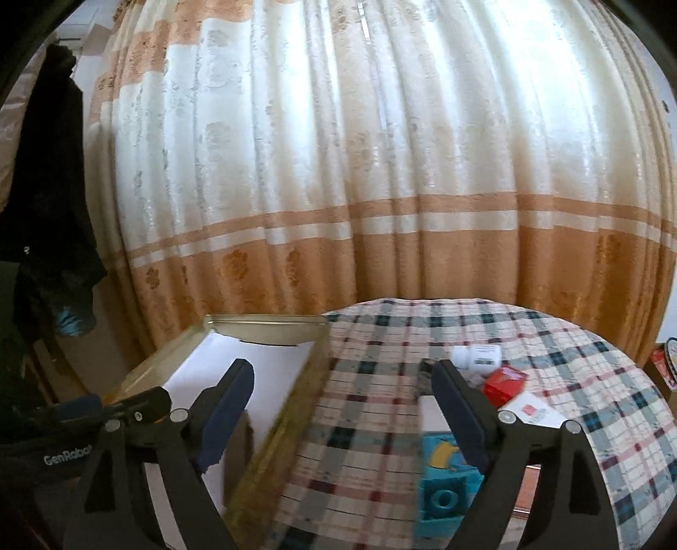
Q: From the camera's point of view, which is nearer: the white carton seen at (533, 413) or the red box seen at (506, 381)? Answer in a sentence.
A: In the comparison between the white carton seen at (533, 413) and the red box seen at (506, 381), the closer to the camera is the white carton.
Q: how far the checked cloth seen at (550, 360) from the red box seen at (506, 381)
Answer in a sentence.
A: The distance from the checked cloth seen at (550, 360) to the red box seen at (506, 381) is 110 mm.
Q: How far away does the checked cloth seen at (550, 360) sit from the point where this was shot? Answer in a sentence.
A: The distance from the camera to the checked cloth seen at (550, 360) comes out to 231 mm.
